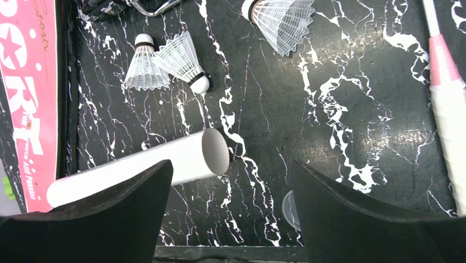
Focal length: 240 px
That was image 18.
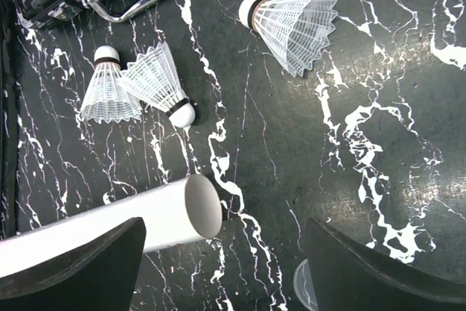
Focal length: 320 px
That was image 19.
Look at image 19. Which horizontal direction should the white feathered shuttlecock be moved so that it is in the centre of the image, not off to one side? Right
